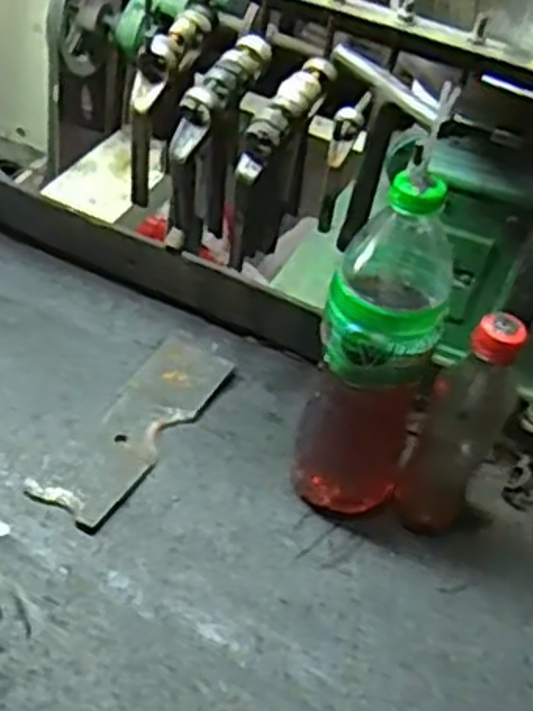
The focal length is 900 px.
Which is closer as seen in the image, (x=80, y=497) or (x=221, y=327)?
(x=80, y=497)

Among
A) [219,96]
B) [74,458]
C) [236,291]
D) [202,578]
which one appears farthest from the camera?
[236,291]

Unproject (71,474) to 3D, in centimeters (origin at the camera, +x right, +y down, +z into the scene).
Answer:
(-15.4, 9.3, 69.2)

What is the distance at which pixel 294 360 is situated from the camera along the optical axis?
0.819 m

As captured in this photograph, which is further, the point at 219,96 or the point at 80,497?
the point at 80,497

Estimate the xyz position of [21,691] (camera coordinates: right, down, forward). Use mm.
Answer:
(-158, 217, 558)

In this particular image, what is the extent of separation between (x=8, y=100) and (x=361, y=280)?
977mm

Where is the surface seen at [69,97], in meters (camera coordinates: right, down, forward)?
(-0.290, -0.378, 1.329)

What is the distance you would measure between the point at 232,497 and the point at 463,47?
35.3 cm

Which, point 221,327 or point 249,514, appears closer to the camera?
point 249,514

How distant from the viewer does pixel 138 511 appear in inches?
26.38

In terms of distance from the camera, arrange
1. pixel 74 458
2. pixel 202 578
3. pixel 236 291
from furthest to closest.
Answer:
1. pixel 236 291
2. pixel 74 458
3. pixel 202 578

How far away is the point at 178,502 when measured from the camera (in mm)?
683

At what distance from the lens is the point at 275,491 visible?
0.703 meters

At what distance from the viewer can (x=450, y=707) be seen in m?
0.594

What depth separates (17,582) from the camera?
2.017 ft

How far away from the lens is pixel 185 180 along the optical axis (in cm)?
61.4

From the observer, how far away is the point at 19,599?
0.605 meters

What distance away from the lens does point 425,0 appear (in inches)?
32.29

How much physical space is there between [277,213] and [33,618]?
327 millimetres

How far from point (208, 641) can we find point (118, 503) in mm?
131

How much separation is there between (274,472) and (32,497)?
192 mm

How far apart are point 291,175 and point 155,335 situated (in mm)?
250
